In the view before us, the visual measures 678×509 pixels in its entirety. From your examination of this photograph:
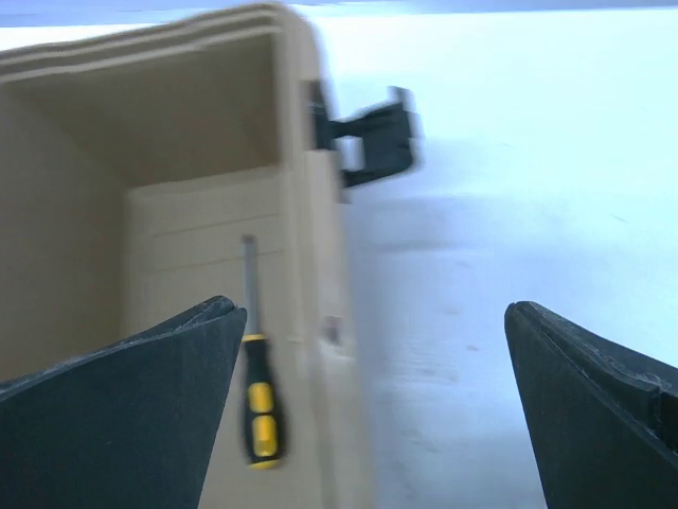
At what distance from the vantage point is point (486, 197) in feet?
1.374

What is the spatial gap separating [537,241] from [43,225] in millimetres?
398

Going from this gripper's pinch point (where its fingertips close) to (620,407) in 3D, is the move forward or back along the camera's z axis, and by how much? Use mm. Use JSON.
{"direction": "back", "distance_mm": 73}

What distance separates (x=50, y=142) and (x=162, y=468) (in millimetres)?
352

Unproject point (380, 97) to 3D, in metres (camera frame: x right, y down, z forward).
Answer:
(0.044, -0.163, 0.475)

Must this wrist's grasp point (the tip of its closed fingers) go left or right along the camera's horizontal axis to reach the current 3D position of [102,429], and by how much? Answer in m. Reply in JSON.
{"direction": "left", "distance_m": 0.050}

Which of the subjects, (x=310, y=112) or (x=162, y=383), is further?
(x=310, y=112)

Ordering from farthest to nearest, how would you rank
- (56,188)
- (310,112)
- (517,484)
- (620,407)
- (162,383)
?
(56,188)
(517,484)
(310,112)
(162,383)
(620,407)

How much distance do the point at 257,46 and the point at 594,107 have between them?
0.327 m

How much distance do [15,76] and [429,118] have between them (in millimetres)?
337

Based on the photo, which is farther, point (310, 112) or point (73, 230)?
point (73, 230)

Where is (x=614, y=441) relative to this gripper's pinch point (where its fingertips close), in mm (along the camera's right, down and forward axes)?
(39, 16, -71)

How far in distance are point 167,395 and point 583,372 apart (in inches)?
3.49

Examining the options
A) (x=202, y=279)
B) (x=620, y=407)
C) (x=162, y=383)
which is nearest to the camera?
(x=620, y=407)

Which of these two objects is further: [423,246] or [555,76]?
[555,76]

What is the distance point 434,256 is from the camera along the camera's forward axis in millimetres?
409

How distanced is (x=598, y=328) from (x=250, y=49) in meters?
0.344

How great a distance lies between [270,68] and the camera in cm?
33.3

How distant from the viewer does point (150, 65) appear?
1.064 feet

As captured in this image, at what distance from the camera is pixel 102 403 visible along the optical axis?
0.263ft

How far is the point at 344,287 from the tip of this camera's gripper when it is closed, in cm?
8.7

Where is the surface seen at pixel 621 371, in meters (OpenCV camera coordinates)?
(0.053, 0.022, 0.081)

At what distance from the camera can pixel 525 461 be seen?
13.47 inches

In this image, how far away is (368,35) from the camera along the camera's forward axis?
0.505 metres

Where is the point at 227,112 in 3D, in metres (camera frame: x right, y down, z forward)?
(-0.088, -0.112, 0.374)

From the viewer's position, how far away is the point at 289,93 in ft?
0.918

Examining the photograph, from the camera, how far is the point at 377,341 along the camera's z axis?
0.393 metres
